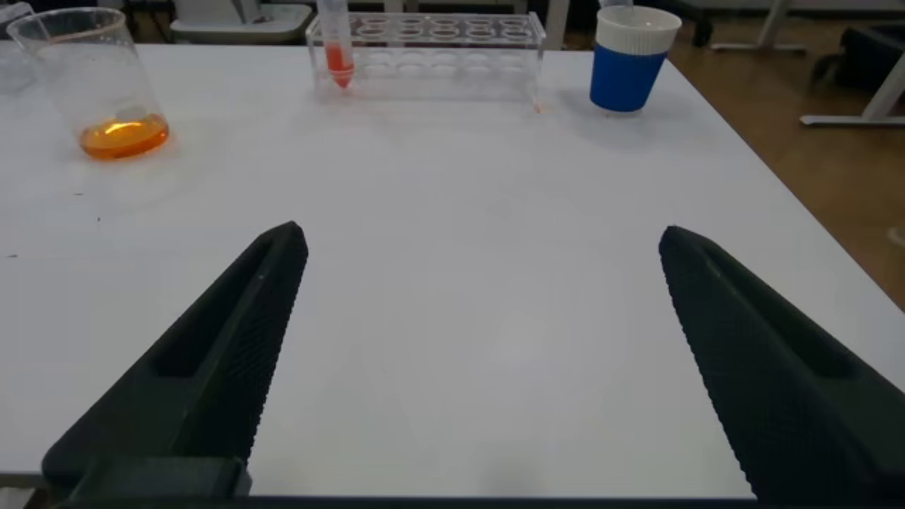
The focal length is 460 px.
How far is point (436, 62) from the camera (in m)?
0.498
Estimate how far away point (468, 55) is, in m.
0.498
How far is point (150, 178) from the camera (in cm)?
39.4
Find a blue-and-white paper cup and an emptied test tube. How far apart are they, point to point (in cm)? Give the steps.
Blue-and-white paper cup: pixel (637, 34), depth ≈ 41.6 cm
Emptied test tube: pixel (341, 37), depth ≈ 45.8 cm
Offset in the image plane ≈ 28.0 cm
Depth offset = 45.8 − 41.6 = 4.2 cm
Total distance = √(offset in the image plane² + depth offset²) = √(28.0² + 4.2²) = 28.3 cm
